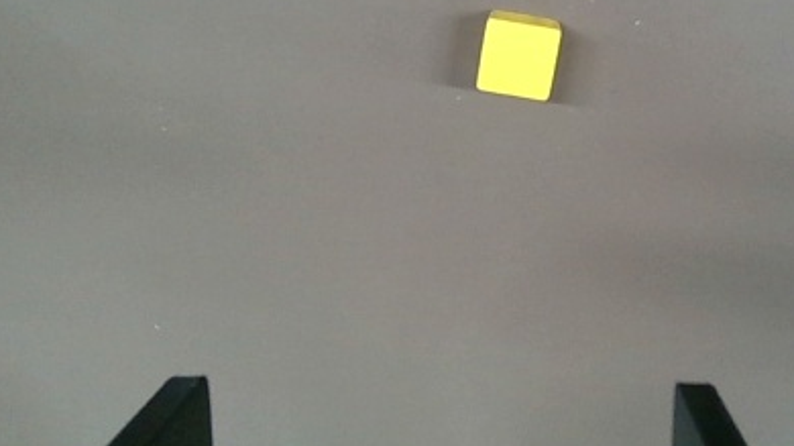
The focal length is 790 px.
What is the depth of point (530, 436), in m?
0.66
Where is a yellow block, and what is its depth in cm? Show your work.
Pixel: (522, 41)
Opposite edges: (512, 94), (526, 16)
Size in pixels = √((526 - 512)² + (94 - 16)²) = 79 px
Actual size ≈ 5.3 cm
Depth = focal length · actual size / size in pixels = 790 · 5.3 / 79 = 53.0 cm
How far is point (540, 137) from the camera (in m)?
0.59
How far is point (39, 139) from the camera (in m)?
0.60
